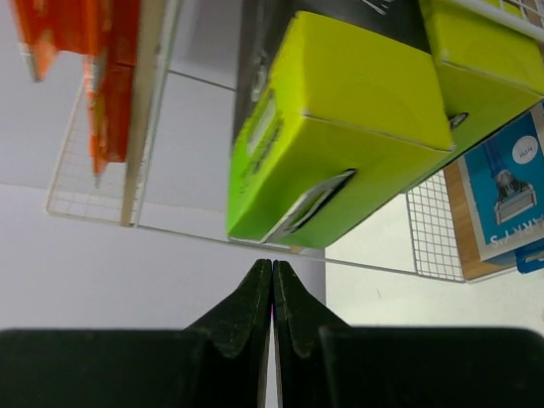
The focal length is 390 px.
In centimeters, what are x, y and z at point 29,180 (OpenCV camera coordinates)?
(-44.8, -4.4, 71.8)

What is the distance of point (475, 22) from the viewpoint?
0.153 m

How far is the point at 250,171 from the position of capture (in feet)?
0.546

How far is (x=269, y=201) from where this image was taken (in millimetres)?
157

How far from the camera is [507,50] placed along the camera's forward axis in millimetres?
153

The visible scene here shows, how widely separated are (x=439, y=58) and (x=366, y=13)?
0.102 ft

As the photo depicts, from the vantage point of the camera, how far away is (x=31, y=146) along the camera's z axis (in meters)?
0.611

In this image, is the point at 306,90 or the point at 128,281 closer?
the point at 306,90

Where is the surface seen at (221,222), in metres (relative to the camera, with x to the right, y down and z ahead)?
(-0.110, 0.042, 0.862)

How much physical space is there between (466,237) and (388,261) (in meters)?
0.181

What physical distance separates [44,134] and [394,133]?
601 mm

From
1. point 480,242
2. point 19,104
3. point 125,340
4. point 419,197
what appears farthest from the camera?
point 419,197

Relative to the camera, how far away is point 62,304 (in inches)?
27.36

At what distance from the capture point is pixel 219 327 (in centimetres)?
8.1

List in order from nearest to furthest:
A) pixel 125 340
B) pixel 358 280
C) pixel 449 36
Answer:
pixel 125 340
pixel 449 36
pixel 358 280

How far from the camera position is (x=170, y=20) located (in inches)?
6.23

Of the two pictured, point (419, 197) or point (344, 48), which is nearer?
point (344, 48)

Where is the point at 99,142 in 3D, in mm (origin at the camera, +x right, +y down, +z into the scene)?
(-100, -36, 228)

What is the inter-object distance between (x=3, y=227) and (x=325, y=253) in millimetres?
638

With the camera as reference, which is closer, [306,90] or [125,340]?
[125,340]

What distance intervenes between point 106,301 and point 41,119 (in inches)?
13.73

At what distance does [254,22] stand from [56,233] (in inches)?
26.51

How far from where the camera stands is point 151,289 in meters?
0.760
